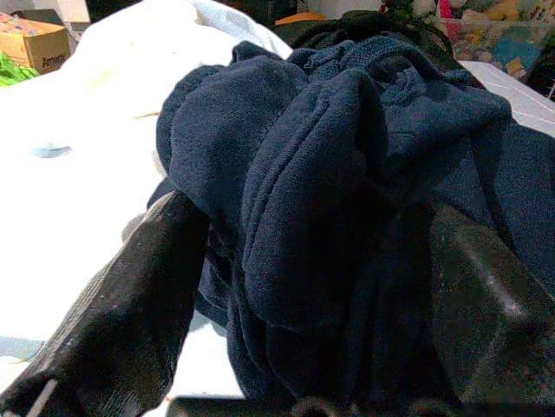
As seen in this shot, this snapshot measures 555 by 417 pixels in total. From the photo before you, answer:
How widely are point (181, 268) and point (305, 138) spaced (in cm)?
3.8

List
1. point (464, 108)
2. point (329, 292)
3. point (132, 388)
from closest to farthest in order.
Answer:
1. point (132, 388)
2. point (329, 292)
3. point (464, 108)

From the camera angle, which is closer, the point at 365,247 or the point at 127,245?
the point at 127,245

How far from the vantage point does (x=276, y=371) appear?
0.092m

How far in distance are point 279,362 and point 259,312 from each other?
2.2 cm

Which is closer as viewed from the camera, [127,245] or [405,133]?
[127,245]

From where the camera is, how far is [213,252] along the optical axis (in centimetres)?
9.7

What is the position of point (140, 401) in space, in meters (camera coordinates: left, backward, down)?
(0.026, -0.066, 0.037)

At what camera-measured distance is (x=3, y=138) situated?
0.316m

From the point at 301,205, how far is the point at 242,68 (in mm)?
49

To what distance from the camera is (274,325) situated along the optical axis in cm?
8.1

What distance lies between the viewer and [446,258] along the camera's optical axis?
0.084 metres

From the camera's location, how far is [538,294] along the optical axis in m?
0.063

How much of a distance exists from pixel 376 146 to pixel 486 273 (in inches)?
1.65

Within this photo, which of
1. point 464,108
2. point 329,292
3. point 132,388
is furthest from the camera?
point 464,108

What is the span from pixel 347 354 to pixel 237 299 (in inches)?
1.34

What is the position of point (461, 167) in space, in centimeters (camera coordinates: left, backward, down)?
(-6.2, -11.8, -1.3)

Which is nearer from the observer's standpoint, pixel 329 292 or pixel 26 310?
pixel 329 292

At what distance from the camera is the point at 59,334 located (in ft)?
0.181

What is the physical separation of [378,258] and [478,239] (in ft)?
0.089

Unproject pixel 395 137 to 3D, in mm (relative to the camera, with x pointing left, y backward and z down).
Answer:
(-36, -109, -21)

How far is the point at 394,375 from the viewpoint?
3.90 inches

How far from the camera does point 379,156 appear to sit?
0.320 feet
